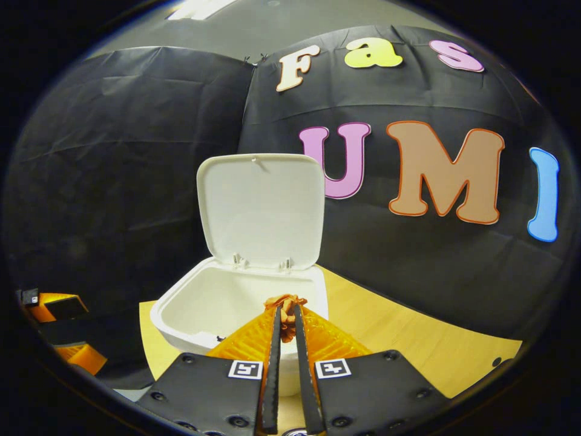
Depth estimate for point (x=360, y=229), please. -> Roughly 25.0 in.
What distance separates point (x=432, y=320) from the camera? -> 15.8 in.
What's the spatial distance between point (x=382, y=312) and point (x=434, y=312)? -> I'd say 7.4 in.
